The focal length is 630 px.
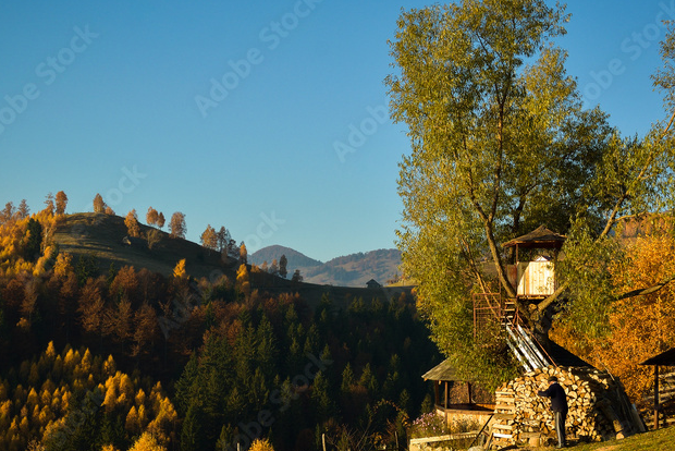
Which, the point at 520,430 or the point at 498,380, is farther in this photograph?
the point at 498,380

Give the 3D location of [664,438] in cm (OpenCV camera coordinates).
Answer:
(790, 516, 1506)

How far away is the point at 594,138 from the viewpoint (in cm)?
2447

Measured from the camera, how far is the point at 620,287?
20009 mm

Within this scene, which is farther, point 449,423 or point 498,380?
point 449,423

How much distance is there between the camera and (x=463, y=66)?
2154 cm

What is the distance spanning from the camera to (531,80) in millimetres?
24603

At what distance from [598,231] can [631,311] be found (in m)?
8.75

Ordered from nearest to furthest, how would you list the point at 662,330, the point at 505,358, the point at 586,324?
the point at 586,324
the point at 505,358
the point at 662,330

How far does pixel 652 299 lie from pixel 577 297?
40.5 feet

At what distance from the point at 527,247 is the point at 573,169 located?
359 cm

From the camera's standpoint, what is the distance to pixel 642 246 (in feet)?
100

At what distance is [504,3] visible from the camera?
21214mm

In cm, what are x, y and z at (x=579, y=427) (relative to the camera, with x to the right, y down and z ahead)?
(728, 609, 1869)

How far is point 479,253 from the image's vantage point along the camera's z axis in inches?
900

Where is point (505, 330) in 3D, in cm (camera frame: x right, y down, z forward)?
(603, 380, 2251)

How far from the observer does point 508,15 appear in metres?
21.4

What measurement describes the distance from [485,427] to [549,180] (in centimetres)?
937

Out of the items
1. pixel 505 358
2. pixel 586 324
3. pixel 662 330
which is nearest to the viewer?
pixel 586 324

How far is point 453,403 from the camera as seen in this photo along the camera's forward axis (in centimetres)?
3694

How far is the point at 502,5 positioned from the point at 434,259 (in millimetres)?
8591

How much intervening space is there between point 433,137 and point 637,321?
1551 centimetres
